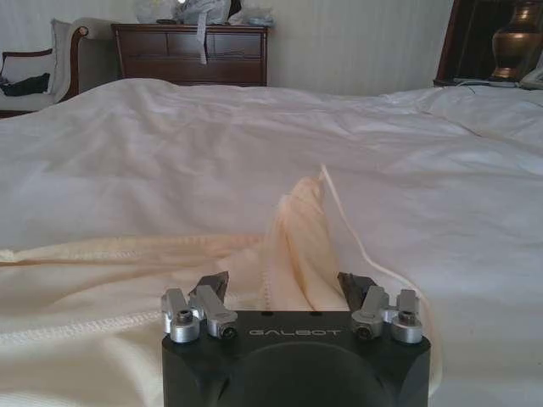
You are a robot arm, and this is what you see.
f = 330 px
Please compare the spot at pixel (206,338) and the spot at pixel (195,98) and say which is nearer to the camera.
The spot at pixel (206,338).

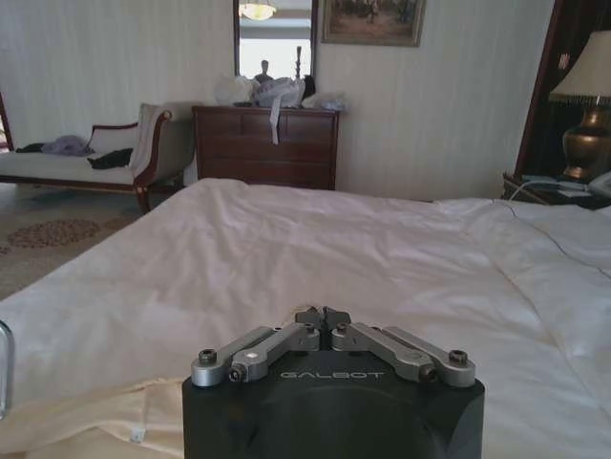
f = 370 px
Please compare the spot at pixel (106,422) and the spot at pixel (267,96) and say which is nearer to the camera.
The spot at pixel (106,422).

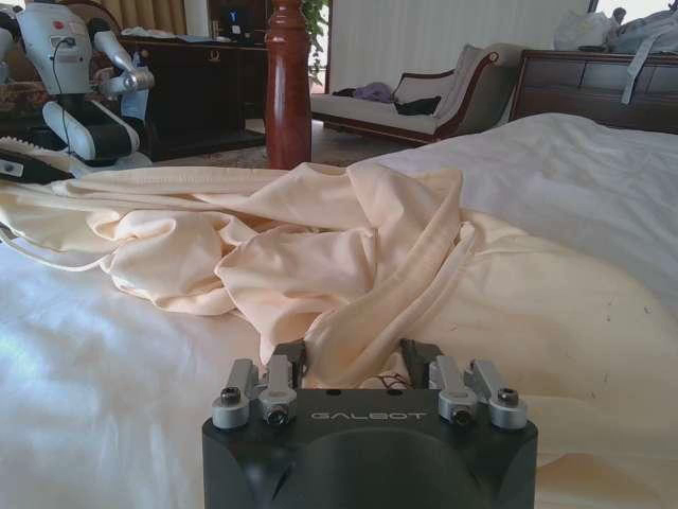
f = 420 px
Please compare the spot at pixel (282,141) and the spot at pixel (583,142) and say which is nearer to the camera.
The spot at pixel (282,141).

